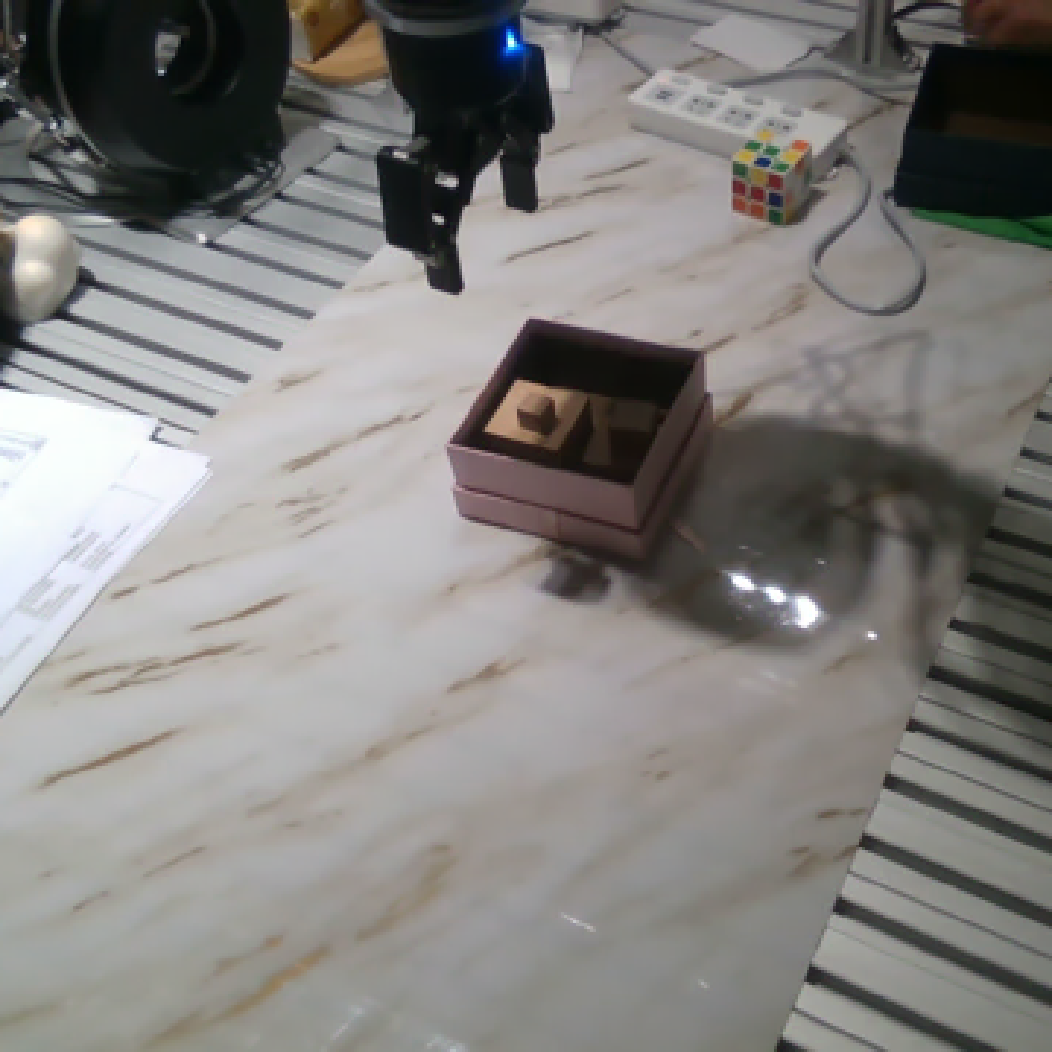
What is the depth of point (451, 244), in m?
0.786
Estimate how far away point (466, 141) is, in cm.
76.3
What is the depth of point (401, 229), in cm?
76.6
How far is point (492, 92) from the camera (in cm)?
73.3
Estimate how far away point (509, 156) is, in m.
0.845
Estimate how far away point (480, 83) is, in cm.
72.6
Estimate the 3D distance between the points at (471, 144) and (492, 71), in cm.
4.9
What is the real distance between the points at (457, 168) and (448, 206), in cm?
2.2
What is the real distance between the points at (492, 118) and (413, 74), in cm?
6.6
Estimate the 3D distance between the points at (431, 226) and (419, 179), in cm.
3.1
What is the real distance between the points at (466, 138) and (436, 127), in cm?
2.5
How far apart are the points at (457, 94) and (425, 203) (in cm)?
6.1
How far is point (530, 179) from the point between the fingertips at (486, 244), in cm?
5.0
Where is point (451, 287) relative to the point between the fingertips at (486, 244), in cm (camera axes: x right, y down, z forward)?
-1.6, 3.4, -3.7
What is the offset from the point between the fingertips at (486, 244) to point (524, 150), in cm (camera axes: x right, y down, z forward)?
2.6, -5.4, -1.6
